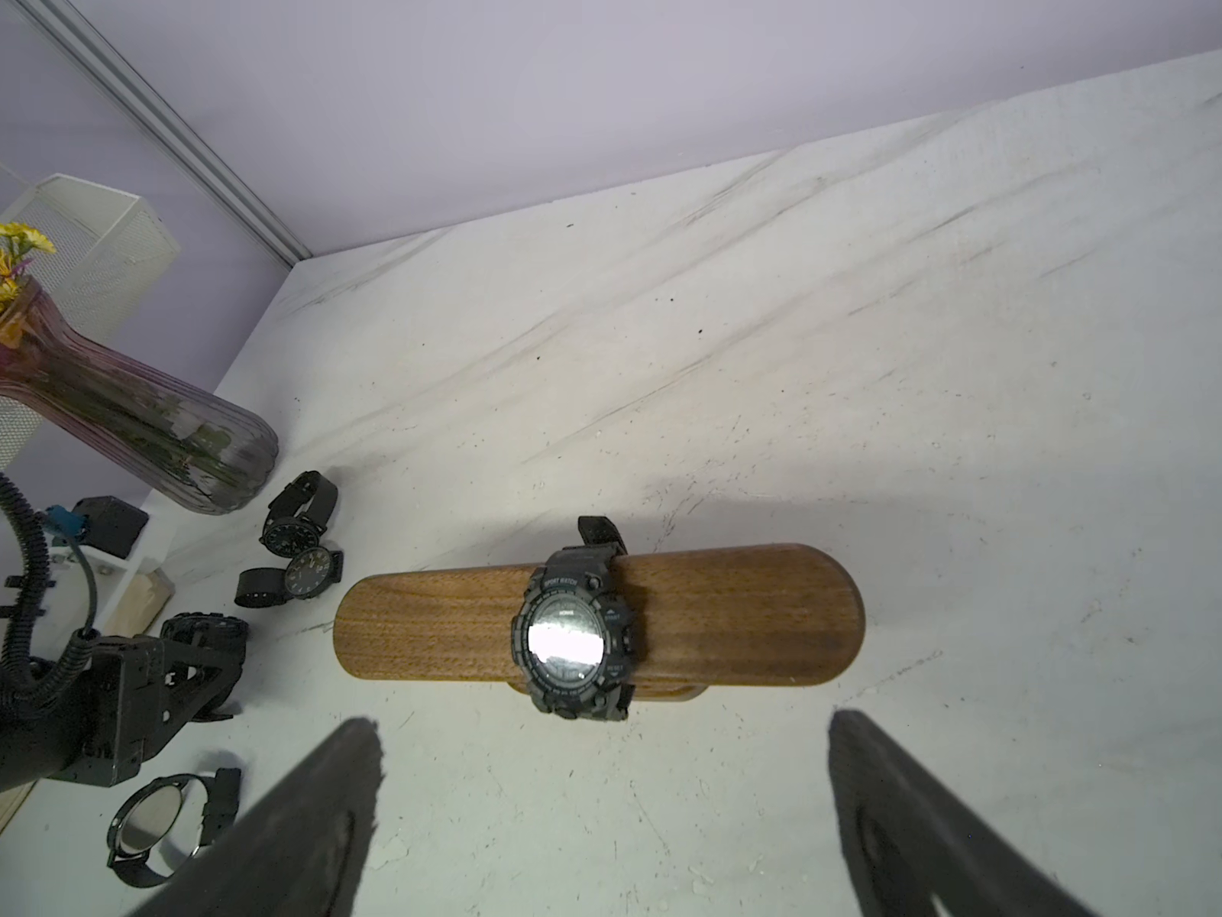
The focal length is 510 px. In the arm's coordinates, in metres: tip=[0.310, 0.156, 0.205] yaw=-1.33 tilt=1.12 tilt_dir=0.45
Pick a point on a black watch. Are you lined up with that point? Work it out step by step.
Black watch: pixel (267, 587)
Where the gripper would land if lowered straight down: (757, 802)
Offset right in the image: about -0.353 m
Offset up in the image: about 0.134 m
Image right, in the arm's axes = (cos(yaw), sin(yaw)) = (cos(-1.33), sin(-1.33)) = (0.238, -0.971)
Image up, in the arm's axes = (-sin(yaw), cos(yaw)) = (0.971, 0.238)
Move = offset right * image right + offset up * image up = -0.353 * (0.238, -0.971) + 0.134 * (0.971, 0.238) = (0.046, 0.375) m
Target = tip + move = (0.310, 0.156) + (0.046, 0.375) = (0.356, 0.531) m
Length of the move = sqrt(0.046^2 + 0.375^2) = 0.378 m
Lined up (within 0.02 m)? 0.378 >= 0.02, so no
